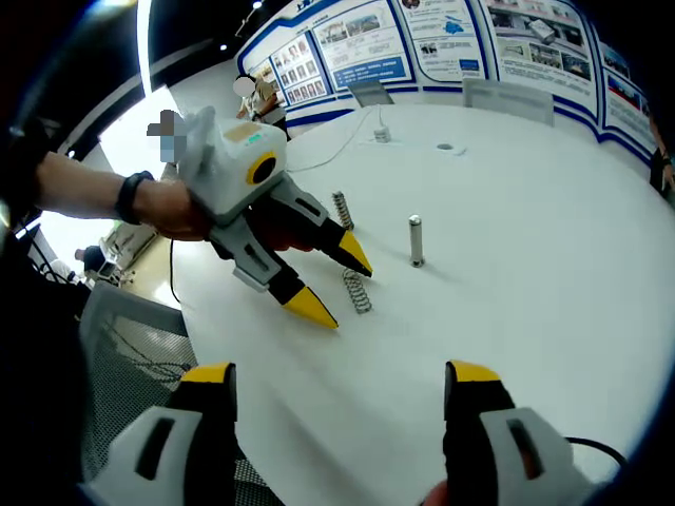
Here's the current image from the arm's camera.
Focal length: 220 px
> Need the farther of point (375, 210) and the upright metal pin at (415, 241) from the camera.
point (375, 210)
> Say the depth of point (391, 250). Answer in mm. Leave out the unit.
254
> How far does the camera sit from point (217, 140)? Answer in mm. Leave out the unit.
110
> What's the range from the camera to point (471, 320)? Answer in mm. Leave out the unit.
168
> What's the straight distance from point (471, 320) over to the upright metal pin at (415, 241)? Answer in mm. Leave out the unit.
92
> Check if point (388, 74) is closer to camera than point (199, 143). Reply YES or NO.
NO
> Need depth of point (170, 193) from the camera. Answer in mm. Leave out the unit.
152
